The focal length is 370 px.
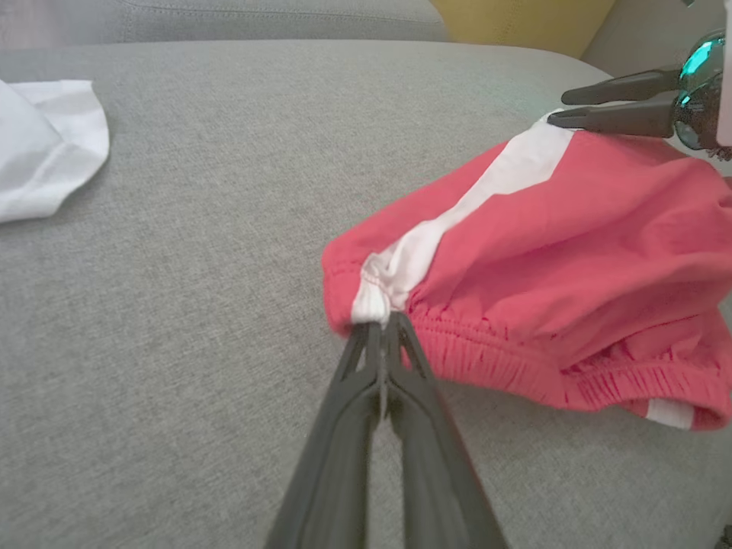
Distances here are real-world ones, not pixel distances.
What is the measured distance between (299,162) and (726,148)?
0.25 m

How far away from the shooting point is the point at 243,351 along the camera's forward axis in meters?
0.14

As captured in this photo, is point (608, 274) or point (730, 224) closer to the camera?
point (608, 274)

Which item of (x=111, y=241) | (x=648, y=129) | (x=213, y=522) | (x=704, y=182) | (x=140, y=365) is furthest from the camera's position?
(x=648, y=129)

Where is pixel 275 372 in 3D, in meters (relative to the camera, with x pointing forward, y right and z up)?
(0.136, -0.033, -0.036)

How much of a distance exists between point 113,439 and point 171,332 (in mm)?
38

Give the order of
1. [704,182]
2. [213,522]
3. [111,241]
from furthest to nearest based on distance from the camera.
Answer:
[704,182] → [111,241] → [213,522]

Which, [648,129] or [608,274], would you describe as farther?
[648,129]

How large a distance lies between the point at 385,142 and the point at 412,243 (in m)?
0.14

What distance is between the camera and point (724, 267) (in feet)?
0.49

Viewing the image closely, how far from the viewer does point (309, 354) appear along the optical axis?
5.64 inches

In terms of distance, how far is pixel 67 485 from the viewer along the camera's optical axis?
4.03 inches

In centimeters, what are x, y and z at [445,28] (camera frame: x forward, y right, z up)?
(71.0, 15.1, 46.7)

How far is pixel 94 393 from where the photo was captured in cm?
11.8

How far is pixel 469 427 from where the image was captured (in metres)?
0.14

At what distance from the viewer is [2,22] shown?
0.99m

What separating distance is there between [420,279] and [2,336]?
13.9 centimetres

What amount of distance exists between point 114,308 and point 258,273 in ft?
0.17

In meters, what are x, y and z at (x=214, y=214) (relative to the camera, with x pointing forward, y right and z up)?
(0.174, -0.069, 0.027)

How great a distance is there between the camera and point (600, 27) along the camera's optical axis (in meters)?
0.78

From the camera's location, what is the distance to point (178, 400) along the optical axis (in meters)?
0.12

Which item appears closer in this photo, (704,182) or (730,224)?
(730,224)

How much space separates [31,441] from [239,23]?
52.6 cm
